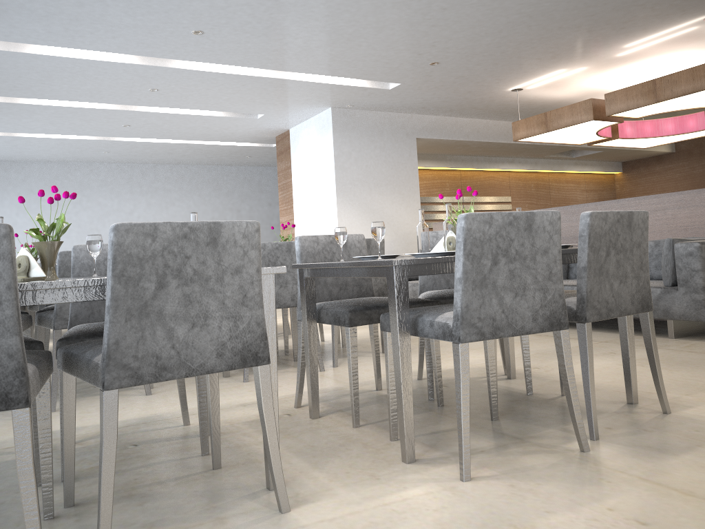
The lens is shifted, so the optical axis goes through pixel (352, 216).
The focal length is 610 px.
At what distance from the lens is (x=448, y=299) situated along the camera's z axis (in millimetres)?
2704

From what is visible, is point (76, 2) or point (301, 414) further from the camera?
point (76, 2)

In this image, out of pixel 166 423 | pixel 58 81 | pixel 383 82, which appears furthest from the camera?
pixel 383 82

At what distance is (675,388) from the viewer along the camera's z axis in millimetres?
2639

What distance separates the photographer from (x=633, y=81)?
23.3 feet

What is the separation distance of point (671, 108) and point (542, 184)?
5.10 meters

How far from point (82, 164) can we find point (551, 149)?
7.76 metres

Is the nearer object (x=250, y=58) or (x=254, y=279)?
(x=254, y=279)

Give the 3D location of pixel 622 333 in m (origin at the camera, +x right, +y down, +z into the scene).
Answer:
(1.09, 0.47, 2.45)

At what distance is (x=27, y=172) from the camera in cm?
985

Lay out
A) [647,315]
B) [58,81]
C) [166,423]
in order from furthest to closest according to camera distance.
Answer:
[58,81] > [166,423] > [647,315]

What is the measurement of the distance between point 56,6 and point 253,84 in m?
2.35

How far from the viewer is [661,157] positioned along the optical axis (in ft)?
36.4

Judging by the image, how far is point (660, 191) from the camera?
11125mm

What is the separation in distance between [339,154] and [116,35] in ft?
10.7

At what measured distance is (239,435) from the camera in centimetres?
231

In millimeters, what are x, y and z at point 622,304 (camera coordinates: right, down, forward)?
(969, 314, 2182)

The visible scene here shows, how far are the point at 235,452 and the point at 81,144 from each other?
7857mm

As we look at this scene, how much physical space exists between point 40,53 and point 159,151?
15.2 feet

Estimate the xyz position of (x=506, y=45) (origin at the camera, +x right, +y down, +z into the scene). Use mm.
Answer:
(1409, -1570, 5575)

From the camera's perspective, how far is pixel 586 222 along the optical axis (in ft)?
6.83

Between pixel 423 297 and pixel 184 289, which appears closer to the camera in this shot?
pixel 184 289

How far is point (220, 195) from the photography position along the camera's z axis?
37.4 ft
